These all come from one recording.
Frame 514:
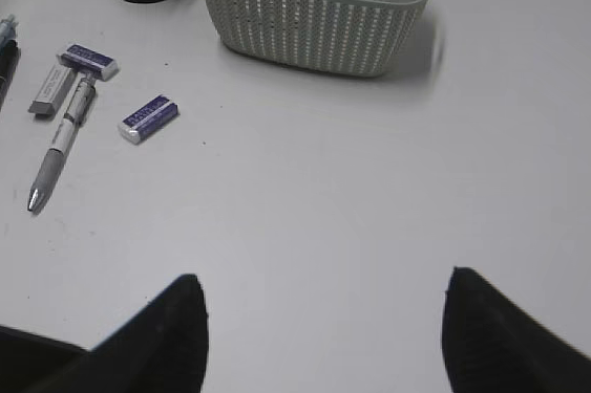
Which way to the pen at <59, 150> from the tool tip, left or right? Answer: left
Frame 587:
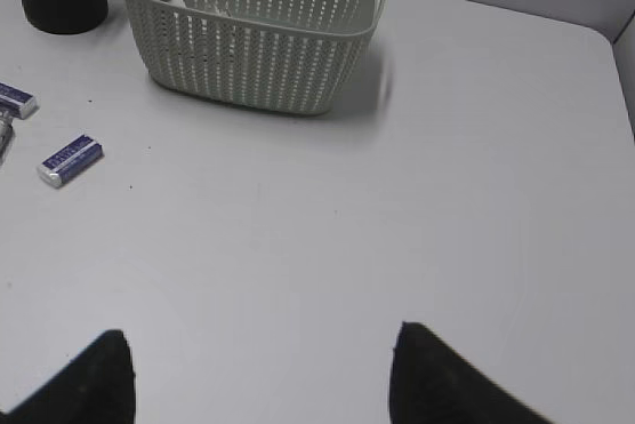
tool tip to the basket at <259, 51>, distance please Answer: 364 millimeters
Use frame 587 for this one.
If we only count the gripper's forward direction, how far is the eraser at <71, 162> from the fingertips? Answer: 322 millimeters
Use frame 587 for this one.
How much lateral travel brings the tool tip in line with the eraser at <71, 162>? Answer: left 142 millimeters
